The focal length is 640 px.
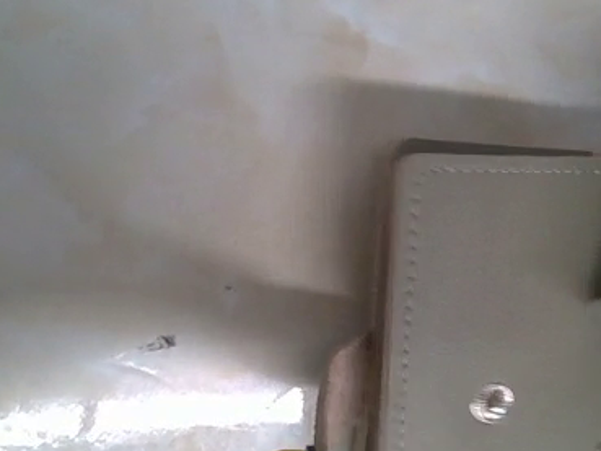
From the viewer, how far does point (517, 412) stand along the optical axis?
13.9 cm

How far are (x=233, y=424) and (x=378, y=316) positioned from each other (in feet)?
0.131

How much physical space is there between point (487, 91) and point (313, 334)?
68 mm

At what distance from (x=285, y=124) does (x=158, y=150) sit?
0.026m

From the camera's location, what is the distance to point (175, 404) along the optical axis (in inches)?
5.33

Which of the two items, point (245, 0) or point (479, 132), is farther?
point (479, 132)

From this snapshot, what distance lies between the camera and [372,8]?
0.135 meters

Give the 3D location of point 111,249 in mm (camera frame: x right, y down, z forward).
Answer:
(-37, 5, 126)

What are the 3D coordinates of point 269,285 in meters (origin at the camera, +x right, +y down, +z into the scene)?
(-0.007, 0.013, 0.138)

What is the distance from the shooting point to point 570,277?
0.138m

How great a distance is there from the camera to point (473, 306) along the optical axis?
5.16 inches

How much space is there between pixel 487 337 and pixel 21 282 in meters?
0.094

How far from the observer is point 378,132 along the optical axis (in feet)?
0.460

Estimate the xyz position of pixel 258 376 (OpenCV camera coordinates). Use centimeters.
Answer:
(-0.9, 3.3, 14.0)

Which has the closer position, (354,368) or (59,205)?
(59,205)

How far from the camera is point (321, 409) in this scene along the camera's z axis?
14.3 cm

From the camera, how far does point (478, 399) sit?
13.5 centimetres

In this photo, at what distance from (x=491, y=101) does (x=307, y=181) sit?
0.157 ft

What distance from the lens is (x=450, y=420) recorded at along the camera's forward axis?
0.440 ft
